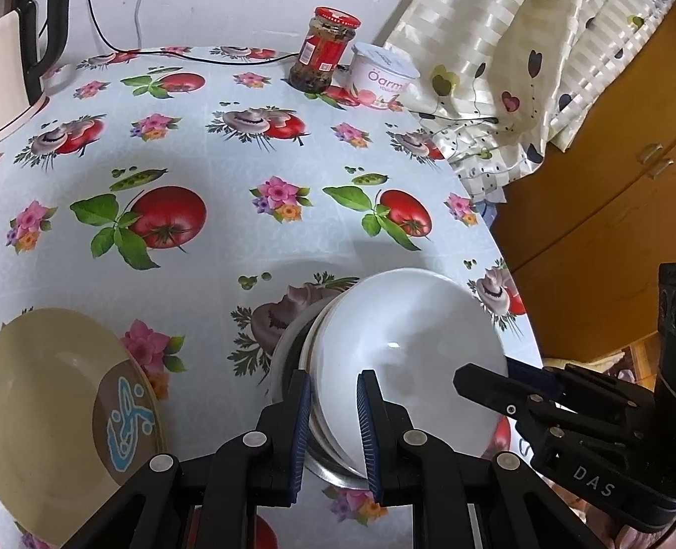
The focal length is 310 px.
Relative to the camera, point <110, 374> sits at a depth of 13.1cm.
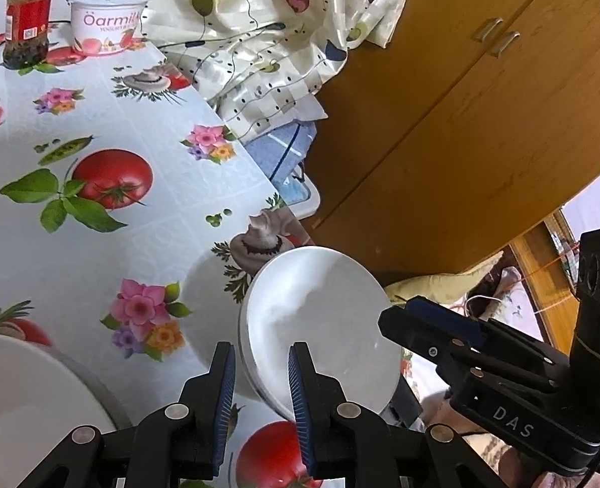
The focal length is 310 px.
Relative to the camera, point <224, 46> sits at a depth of 45.7cm.
